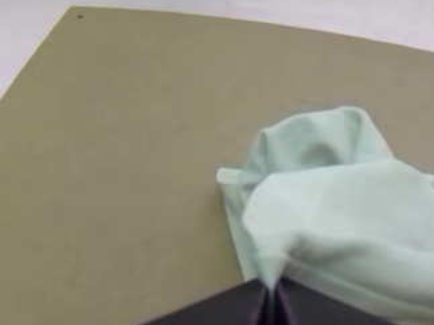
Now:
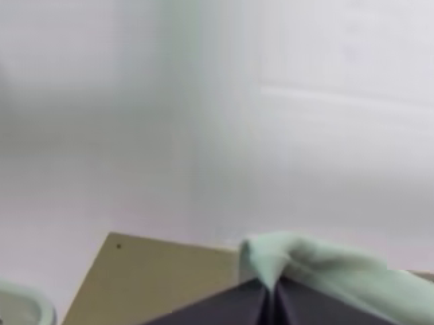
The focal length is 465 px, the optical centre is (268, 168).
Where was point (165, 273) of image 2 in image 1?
[132, 38]
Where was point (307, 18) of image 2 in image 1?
out of view
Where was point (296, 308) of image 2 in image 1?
on the gripper
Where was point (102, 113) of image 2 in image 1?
out of view
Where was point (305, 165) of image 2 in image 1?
out of view
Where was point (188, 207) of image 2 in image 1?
out of view
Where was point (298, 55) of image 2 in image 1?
out of view
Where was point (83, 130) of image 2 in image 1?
out of view
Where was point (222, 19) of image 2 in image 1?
out of view
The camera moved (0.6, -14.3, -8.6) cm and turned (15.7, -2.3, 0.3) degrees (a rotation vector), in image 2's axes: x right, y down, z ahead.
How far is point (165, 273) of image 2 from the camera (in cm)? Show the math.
Same point in image 1: (132, 38)
Lens distortion: too large to triangulate
Depth ~ 58.6 cm
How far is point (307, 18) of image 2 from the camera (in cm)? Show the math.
Same point in image 1: out of view, so can't triangulate
Depth ~ 50.4 cm
